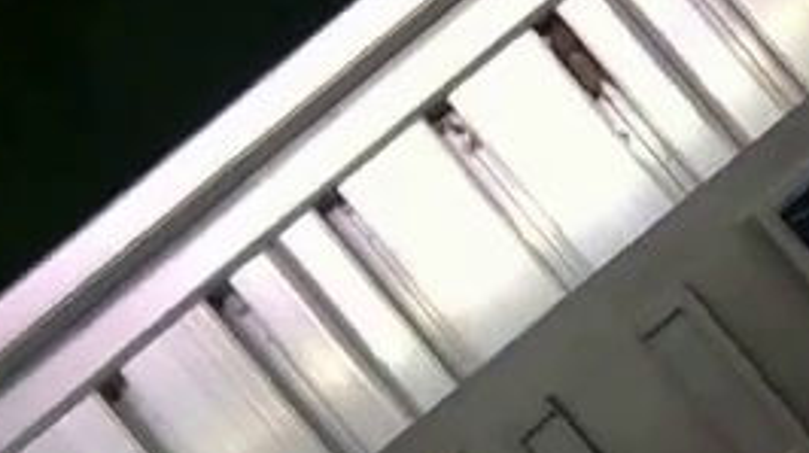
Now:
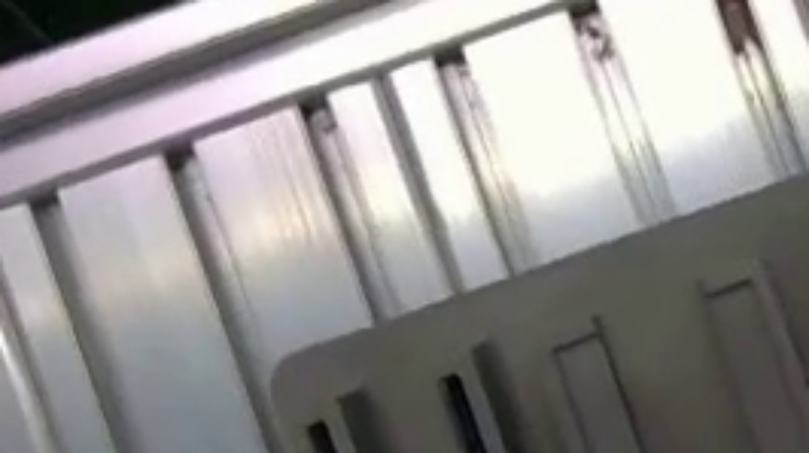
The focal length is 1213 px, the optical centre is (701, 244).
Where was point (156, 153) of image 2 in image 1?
[91, 391]
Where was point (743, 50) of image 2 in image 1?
[601, 93]
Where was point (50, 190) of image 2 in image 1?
out of view
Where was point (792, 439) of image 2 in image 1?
[773, 442]
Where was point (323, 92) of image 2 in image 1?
[225, 277]
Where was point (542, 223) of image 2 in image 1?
[473, 324]
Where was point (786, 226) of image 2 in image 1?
[699, 244]
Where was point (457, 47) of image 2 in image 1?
[333, 189]
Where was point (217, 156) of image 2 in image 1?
[147, 373]
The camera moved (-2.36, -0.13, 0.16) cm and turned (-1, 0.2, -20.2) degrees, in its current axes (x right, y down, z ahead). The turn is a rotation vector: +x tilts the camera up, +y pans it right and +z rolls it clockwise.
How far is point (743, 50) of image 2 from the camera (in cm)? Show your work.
Same point in image 1: (601, 93)
Lens distortion: small
Corrected for the turn = (601, 93) rotated by (1, -0.2, 20.2) degrees = (659, 46)
Shift in x = 659 − 743 = -84 px
Pixels from centre = 659 − 701 = -42 px
Depth = (focal length × move right − pixels from centre × move ahead) / shift = (1213 × (-2.36) − (-42) × 0.16) / (-84) = (-2862.68 − (-6.72)) / (-84) = -2855.96 / (-84) = 34.0 cm
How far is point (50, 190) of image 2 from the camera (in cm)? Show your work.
Same point in image 1: out of view, so can't triangulate
Depth by eye ≈ 33.5 cm
